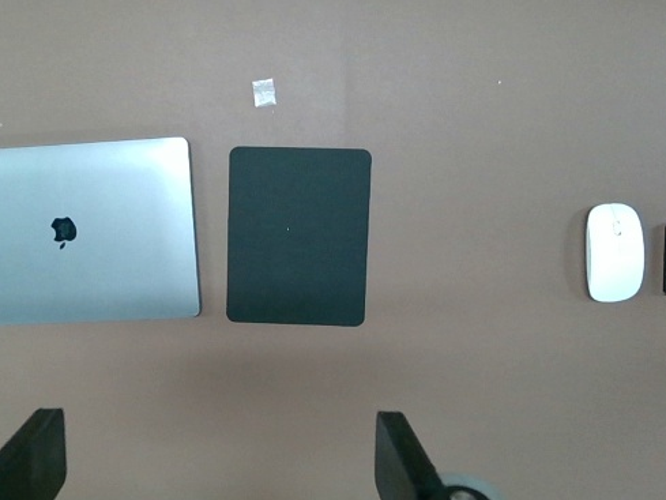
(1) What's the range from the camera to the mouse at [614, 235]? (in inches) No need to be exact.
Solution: I'd say 23 inches.
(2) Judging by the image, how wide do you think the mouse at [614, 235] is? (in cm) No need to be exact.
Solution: Just about 6 centimeters.
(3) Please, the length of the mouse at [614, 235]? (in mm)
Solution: It comes to about 111 millimeters.
